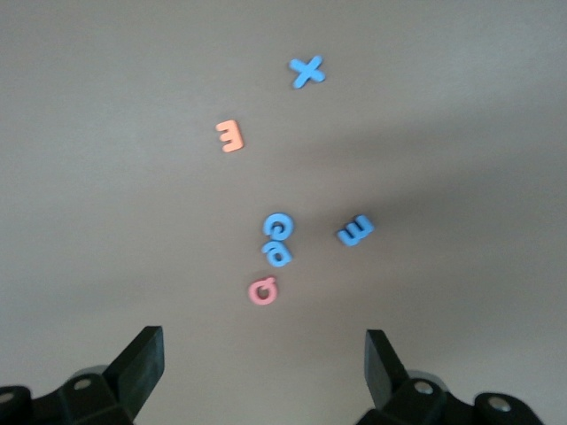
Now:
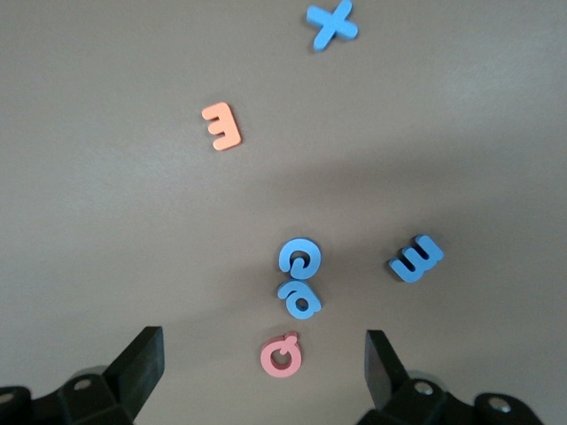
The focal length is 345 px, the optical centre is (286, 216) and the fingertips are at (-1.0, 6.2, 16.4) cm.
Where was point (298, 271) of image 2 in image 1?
[277, 234]
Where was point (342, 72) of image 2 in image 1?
[313, 103]
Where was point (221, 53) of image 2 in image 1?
[231, 86]
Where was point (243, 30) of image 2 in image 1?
[246, 71]
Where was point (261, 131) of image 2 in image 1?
[257, 139]
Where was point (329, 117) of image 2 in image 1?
[303, 132]
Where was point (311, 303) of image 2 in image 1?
[285, 256]
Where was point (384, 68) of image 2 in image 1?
[341, 102]
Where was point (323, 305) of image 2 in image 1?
[293, 257]
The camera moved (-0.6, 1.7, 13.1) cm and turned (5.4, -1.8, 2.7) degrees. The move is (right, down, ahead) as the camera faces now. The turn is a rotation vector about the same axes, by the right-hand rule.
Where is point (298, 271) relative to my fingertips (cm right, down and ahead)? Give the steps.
Same point in image 1: (277, 234)
Lens distortion: small
Corrected for the turn = (277, 234) rotated by (-5.4, 1.8, -2.7) degrees = (289, 267)
Disparity in x = 289 - 298 = -9 px, too small to triangulate
Depth ~ 26.6 cm
Right of the camera = (x - centre x) * depth / focal length = (298 - 286) * 26.6 / 345 = 0.9 cm
Down from the camera = (y - centre y) * depth / focal length = (271 - 216) * 26.6 / 345 = 4.2 cm
From the fingertips = (right, down, depth) - fingertips = (0.9, 4.2, 26.6) - (-1.0, 6.2, 16.4) = (1.9, -2.0, 10.2) cm
Between the fingers? no
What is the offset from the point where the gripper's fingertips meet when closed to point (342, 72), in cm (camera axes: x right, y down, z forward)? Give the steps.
Same point in image 1: (313, 103)
Lens distortion: small
Corrected for the turn = (313, 103) rotated by (-5.4, 1.8, -2.7) degrees = (319, 136)
Disparity in y = 136 - 72 = 64 px
Pixels from centre = 136 - 216 = -80 px
Depth = (focal length * move down - pixels from centre * move ahead) / disparity = (345 * 1.7 - (-80) * 13.1) / 64 = (586.5 - (-1048)) / 64 = 1634.5 / 64 = 25.5 cm
Right of the camera = (x - centre x) * depth / focal length = (342 - 286) * 25.5 / 345 = 4.1 cm
Down from the camera = (y - centre y) * depth / focal length = (72 - 216) * 25.5 / 345 = -10.6 cm
From the fingertips = (right, down, depth) - fingertips = (4.1, -10.6, 25.5) - (-1.0, 6.2, 16.4) = (5.1, -16.8, 9.1) cm
Between the fingers? no
